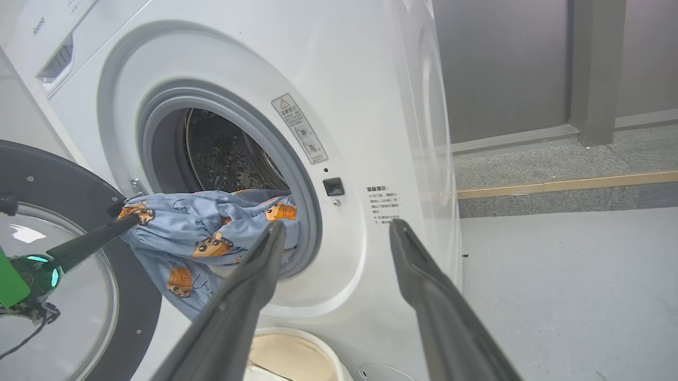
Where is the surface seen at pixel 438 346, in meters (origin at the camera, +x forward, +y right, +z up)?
(0.063, 0.025, -0.039)

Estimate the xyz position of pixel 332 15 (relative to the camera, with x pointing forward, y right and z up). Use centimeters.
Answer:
(21.0, -0.3, 14.2)

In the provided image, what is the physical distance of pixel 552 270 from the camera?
646 mm

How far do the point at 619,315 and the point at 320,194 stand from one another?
67.7 cm

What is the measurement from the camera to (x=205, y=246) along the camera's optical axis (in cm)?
31.2

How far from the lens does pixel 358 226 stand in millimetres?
326

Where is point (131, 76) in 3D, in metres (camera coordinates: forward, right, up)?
(0.358, -0.288, 0.160)

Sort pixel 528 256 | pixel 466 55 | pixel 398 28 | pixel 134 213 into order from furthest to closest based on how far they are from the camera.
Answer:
pixel 466 55 → pixel 528 256 → pixel 134 213 → pixel 398 28

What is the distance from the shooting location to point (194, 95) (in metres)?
0.329

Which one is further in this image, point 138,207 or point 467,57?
point 467,57

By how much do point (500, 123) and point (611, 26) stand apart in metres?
0.412

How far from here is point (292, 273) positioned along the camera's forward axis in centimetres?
43.4

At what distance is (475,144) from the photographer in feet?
3.480

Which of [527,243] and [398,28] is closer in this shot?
[398,28]

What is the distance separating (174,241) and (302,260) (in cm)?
18.0

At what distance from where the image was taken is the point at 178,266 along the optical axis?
32.0 cm

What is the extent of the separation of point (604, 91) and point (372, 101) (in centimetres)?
103.1

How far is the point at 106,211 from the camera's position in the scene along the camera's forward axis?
0.443 m

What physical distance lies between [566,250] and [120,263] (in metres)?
1.033

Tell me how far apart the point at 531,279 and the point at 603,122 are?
2.073ft

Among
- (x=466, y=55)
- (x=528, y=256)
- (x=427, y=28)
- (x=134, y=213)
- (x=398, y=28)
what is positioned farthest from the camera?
(x=466, y=55)

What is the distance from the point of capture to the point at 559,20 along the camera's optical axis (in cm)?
80.4
